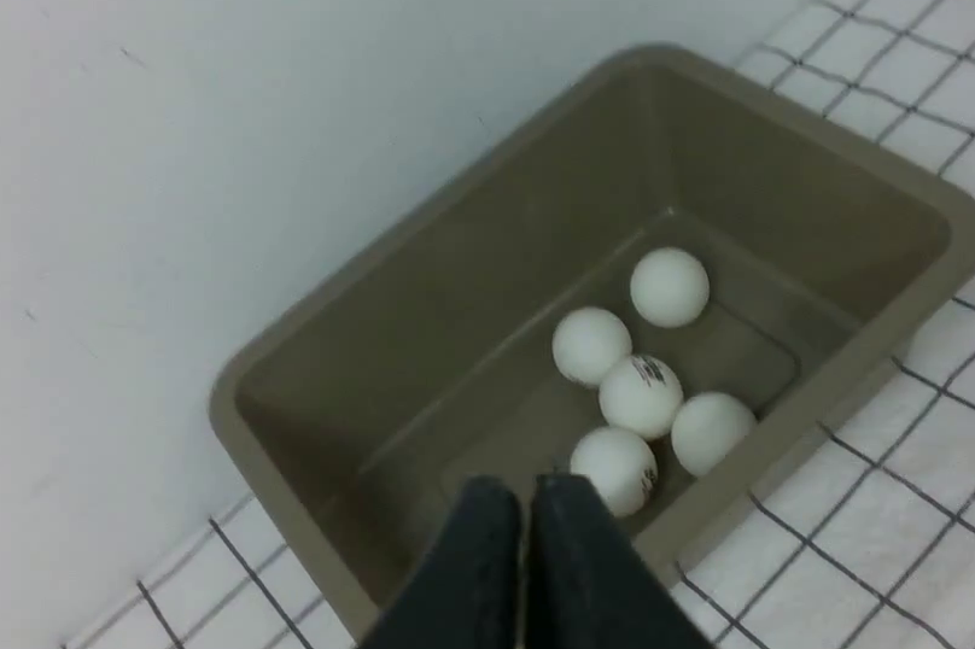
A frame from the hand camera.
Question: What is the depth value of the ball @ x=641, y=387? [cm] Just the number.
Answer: 50.4

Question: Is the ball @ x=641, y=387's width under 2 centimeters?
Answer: no

